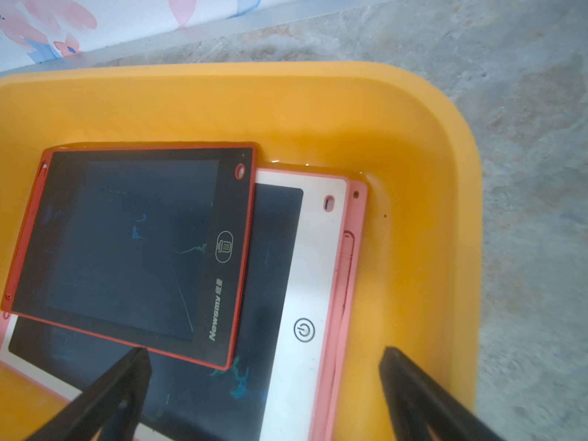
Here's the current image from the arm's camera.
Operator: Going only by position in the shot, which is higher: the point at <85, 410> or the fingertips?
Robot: the fingertips
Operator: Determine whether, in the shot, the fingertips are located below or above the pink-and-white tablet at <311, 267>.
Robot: below
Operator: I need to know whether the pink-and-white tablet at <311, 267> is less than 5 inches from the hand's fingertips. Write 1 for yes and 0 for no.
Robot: 1
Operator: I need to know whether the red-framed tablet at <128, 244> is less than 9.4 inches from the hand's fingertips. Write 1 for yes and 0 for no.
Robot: 1
